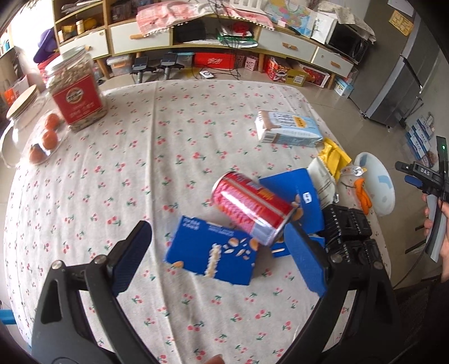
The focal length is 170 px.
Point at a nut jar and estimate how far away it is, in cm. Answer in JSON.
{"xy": [89, 106], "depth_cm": 23.0}
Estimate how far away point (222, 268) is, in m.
0.159
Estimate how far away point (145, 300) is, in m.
0.143
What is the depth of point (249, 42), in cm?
81.8
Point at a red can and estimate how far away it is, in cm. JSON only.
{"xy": [262, 214], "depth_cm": 15.4}
